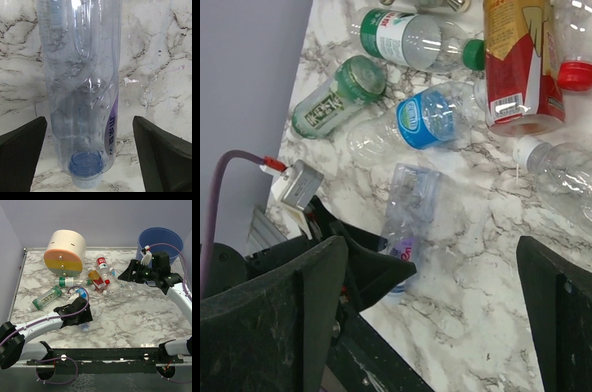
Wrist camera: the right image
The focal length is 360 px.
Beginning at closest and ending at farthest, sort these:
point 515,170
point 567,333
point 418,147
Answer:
point 567,333 → point 515,170 → point 418,147

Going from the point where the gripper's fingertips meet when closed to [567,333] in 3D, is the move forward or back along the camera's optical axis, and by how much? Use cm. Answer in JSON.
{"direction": "back", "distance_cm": 6.4}

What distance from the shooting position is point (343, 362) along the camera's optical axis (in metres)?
0.588

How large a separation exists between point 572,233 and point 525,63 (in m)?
0.167

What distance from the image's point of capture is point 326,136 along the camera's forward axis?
0.649 m

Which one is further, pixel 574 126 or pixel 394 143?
pixel 394 143

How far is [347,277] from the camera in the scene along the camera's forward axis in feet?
1.186

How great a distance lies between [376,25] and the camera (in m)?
0.455

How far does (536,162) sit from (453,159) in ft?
0.453

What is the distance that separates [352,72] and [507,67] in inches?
9.80

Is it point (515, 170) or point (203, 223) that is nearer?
point (515, 170)

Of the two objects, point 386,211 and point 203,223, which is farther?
point 203,223

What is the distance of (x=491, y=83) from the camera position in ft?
1.073

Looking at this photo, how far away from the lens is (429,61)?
429 millimetres

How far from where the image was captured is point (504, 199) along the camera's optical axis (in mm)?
383

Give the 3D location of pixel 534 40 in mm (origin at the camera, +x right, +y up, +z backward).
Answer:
(124, 140, -303)

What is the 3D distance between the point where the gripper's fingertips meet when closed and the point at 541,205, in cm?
24.4

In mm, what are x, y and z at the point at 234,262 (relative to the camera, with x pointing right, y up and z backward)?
(-131, -55, -310)

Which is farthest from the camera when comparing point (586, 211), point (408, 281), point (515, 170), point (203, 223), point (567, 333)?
point (203, 223)

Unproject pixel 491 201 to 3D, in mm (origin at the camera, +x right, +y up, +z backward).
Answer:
(110, -7, -395)

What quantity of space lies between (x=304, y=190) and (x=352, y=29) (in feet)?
1.195

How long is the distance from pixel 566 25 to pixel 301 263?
341 mm

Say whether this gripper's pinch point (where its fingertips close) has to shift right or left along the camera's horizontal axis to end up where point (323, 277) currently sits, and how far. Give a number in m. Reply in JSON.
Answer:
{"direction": "left", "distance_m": 0.039}

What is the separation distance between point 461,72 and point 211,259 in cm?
33.2

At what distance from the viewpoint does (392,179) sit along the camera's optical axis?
1.695ft

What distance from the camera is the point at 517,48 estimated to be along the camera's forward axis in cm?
30.5

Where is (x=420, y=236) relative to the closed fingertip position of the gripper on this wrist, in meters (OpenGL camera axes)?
(0.019, -0.035, -0.327)
